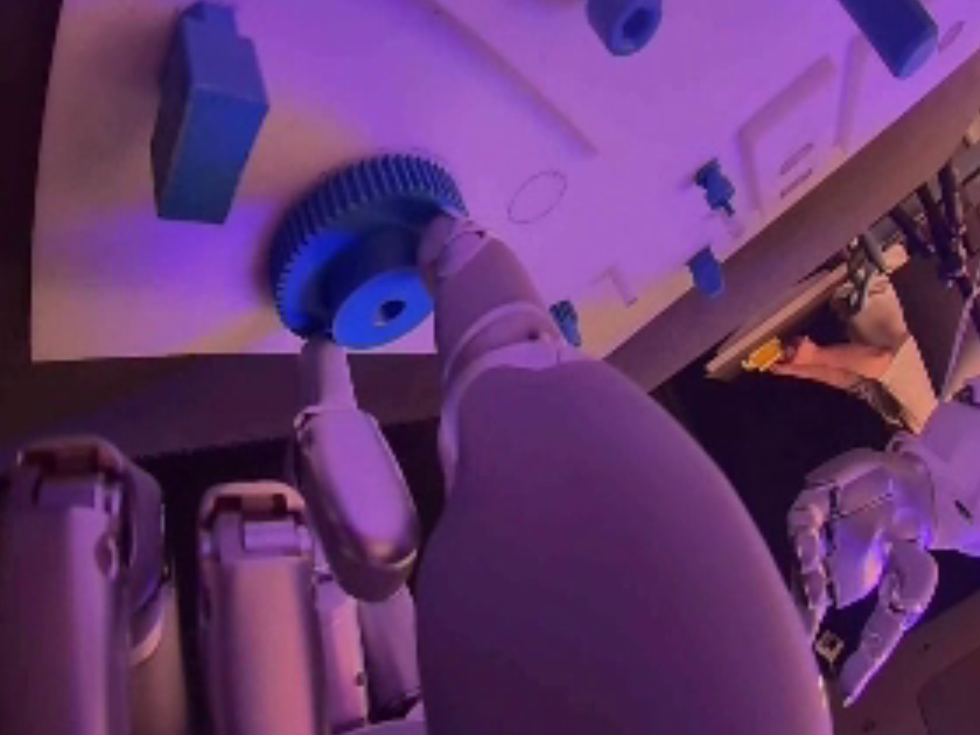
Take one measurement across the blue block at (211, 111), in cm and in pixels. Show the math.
Actual size ≈ 3.1 cm
Edges: (196, 221), (227, 3)
Size in pixels = √((227 − 196)² + (221 − 3)²) = 220 px
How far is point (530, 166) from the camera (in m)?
0.138
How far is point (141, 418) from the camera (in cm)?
15.7
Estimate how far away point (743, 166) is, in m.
0.196
